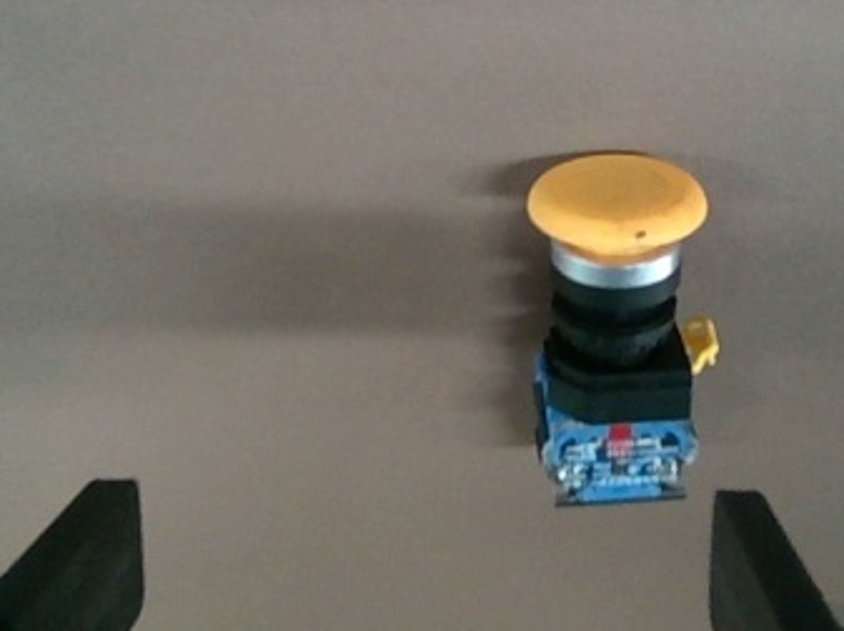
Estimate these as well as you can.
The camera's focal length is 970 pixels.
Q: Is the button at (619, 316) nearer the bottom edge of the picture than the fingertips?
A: No
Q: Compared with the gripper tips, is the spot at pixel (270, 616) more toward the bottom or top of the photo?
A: Bottom
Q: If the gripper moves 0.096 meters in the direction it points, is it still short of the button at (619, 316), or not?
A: No
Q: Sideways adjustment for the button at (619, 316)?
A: Right by 0.039 meters
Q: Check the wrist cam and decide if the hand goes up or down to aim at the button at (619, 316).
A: Up
